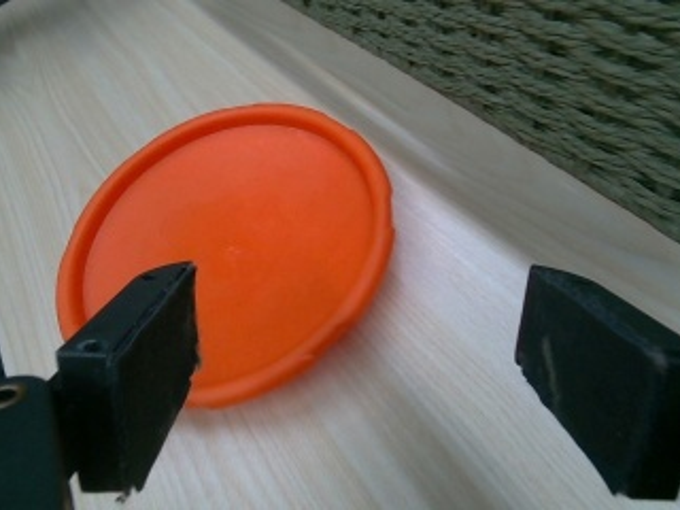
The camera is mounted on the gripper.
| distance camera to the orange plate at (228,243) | 20.8 cm |
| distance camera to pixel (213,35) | 31.5 cm |
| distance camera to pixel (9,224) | 26.1 cm |
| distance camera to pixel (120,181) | 22.6 cm |
